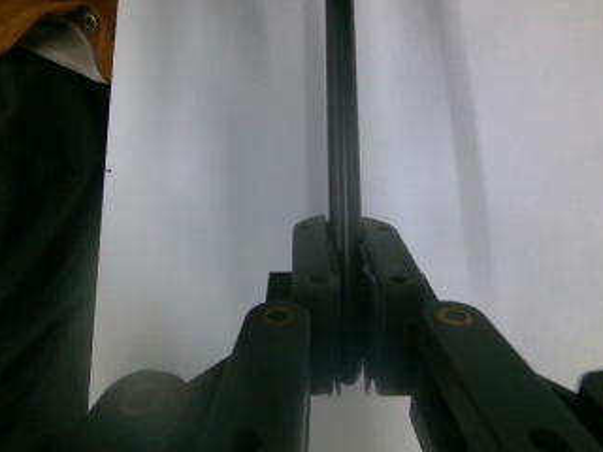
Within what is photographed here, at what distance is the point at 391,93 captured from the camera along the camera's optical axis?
6.34 inches

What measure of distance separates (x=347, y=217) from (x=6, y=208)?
0.737 ft

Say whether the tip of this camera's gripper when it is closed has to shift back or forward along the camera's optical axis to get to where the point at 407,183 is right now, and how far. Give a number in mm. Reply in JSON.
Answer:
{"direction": "forward", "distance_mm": 43}

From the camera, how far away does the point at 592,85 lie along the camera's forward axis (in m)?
0.146

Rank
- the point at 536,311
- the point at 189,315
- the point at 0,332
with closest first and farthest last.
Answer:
the point at 536,311
the point at 189,315
the point at 0,332

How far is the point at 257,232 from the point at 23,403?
193 mm

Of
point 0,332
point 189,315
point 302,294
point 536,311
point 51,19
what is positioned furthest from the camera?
point 51,19

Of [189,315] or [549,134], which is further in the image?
[189,315]

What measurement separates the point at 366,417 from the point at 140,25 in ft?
0.639

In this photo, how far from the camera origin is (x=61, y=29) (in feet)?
0.906

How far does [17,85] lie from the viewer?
0.254m

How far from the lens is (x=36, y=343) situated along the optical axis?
0.234 m

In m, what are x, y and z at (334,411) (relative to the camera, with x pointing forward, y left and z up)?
(0.153, -0.012, -0.069)

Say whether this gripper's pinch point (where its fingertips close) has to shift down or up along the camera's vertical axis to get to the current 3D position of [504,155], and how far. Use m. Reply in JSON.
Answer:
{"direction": "up", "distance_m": 0.032}

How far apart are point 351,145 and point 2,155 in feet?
0.760

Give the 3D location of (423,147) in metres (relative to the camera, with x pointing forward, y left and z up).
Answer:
(0.156, -0.047, 0.030)

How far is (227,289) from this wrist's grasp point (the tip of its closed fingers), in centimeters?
6.9

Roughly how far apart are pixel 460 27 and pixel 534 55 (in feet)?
0.096

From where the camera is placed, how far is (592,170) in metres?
0.143

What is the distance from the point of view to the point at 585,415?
5.4cm

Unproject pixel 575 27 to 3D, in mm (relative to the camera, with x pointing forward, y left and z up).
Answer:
(149, -101, 73)

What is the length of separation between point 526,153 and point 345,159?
8.9cm

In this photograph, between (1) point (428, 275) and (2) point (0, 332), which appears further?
(2) point (0, 332)

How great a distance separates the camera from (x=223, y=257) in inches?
6.60

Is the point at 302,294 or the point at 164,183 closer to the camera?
the point at 302,294

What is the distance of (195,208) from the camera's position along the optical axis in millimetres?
173

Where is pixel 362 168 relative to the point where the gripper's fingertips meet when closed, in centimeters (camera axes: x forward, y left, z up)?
(4.8, -1.4, 2.9)
